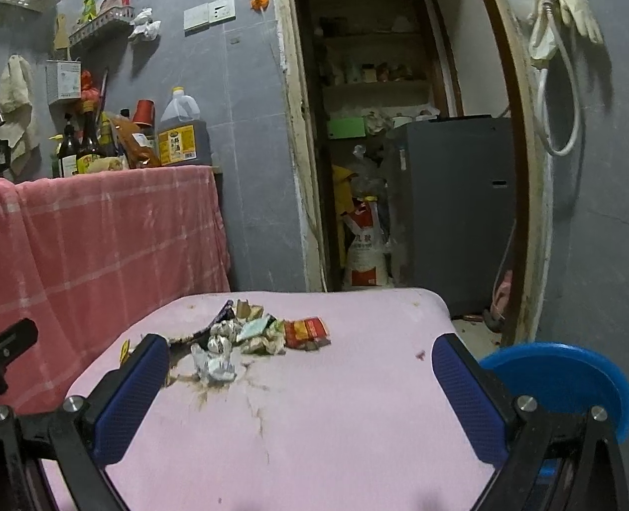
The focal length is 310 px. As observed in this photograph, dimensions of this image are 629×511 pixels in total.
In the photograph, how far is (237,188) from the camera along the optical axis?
82.1cm

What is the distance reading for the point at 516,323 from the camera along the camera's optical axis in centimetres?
88.1

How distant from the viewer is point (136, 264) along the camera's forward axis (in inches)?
17.73

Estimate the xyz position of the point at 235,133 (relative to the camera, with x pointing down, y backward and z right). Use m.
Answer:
(-0.337, -0.780, -0.216)

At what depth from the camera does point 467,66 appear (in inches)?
52.94

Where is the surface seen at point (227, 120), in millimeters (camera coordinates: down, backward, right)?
(-376, -770, -239)

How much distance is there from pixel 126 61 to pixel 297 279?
3.101 ft

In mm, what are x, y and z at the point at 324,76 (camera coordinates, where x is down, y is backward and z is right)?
(-1218, -1833, 86)

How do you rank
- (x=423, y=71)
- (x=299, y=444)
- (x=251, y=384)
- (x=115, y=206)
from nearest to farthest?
(x=299, y=444)
(x=251, y=384)
(x=115, y=206)
(x=423, y=71)

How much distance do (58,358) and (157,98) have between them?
2.669 feet

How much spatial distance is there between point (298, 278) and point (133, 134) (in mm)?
619

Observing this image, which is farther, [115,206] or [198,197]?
[198,197]

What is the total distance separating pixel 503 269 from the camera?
1136 millimetres

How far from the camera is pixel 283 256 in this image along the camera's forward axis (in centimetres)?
86.7

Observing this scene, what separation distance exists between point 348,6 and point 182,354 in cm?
238.3

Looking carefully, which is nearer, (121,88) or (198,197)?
(198,197)

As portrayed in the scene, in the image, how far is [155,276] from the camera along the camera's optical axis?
0.506 m

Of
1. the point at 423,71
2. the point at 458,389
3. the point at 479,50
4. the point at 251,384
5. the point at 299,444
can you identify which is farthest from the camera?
the point at 423,71

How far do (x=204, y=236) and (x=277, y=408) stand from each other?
0.535 meters

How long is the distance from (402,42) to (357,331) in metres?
2.151

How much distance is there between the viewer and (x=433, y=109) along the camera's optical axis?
1.768m

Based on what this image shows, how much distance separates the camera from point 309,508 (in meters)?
0.145

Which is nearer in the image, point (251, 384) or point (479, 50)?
point (251, 384)
